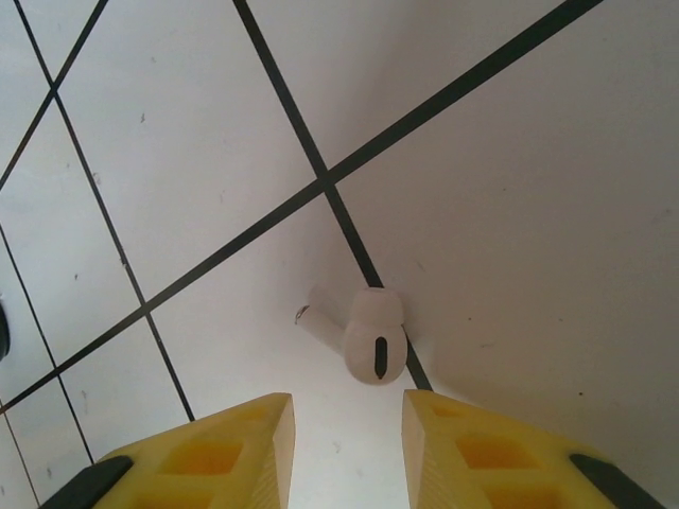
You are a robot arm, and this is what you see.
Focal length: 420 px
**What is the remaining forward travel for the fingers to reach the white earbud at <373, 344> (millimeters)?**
16

